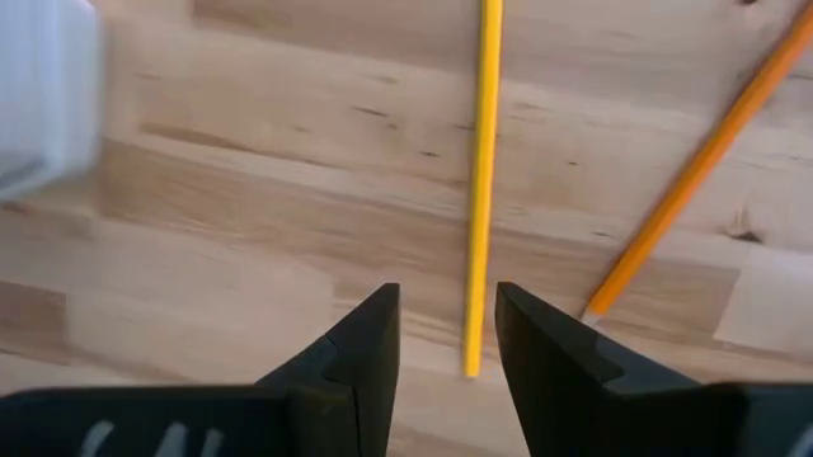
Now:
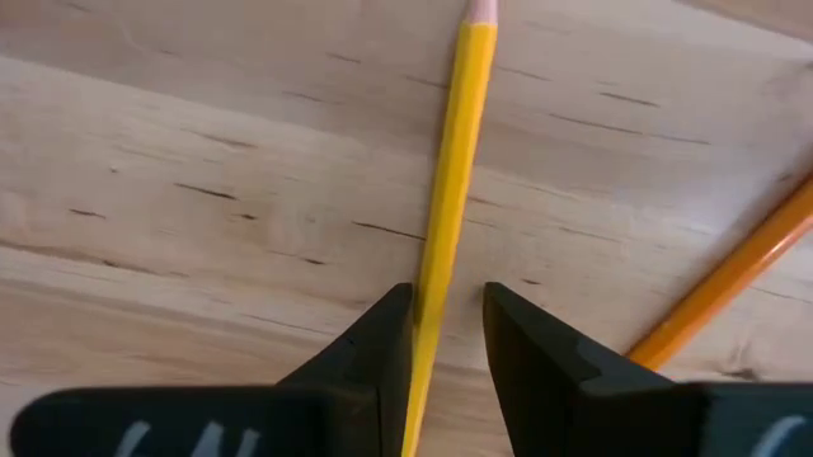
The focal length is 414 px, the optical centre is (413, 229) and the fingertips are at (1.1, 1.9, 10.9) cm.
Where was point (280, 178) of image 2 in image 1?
[412, 100]
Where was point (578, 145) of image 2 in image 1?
[591, 65]
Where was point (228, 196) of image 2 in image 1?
[382, 114]
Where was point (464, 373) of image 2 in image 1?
[525, 238]
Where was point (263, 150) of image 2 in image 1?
[401, 83]
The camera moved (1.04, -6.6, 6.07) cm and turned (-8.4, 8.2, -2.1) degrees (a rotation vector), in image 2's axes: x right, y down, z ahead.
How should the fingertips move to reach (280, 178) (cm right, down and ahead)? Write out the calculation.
Same point in image 1: (412, 100)
Lens distortion: small
With the camera's turn undone = (412, 100) rotated by (8.4, -8.2, 2.1) degrees = (357, 27)
Disparity in y = 27 - 178 = -151 px
Pixels from centre = 27 - 229 = -202 px
Depth = (focal length × move down - pixels from centre × move ahead) / disparity = (414 × (-6.6) - (-202) × 6.07) / (-151) = (-2732.4 - (-1226.14)) / (-151) = -1506.26 / (-151) = 10.0 cm
Right of the camera = (x - centre x) × depth / focal length = (280 - 413) × 10.0 / 414 = -3.2 cm
Down from the camera = (y - centre y) × depth / focal length = (178 - 229) × 10.0 / 414 = -1.2 cm
From the fingertips = (right, down, depth) - fingertips = (-3.2, -1.2, 10.0) - (1.1, 1.9, 10.9) = (-4.3, -3.1, -0.9) cm
Between the fingers? no
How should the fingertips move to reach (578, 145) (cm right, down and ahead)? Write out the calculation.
Same point in image 1: (591, 65)
Lens distortion: small
With the camera's turn undone = (591, 65) rotated by (8.4, -8.2, 2.1) degrees = (541, 7)
Disparity in y = 7 - 145 = -138 px
Pixels from centre = 7 - 229 = -222 px
Depth = (focal length × move down - pixels from centre × move ahead) / disparity = (414 × (-6.6) - (-222) × 6.07) / (-138) = (-2732.4 - (-1347.54)) / (-138) = -1384.86 / (-138) = 10.0 cm
Right of the camera = (x - centre x) × depth / focal length = (578 - 413) × 10.0 / 414 = 4.0 cm
Down from the camera = (y - centre y) × depth / focal length = (145 - 229) × 10.0 / 414 = -2.0 cm
From the fingertips = (right, down, depth) - fingertips = (4.0, -2.0, 10.0) - (1.1, 1.9, 10.9) = (2.9, -3.9, -0.9) cm
Between the fingers? no
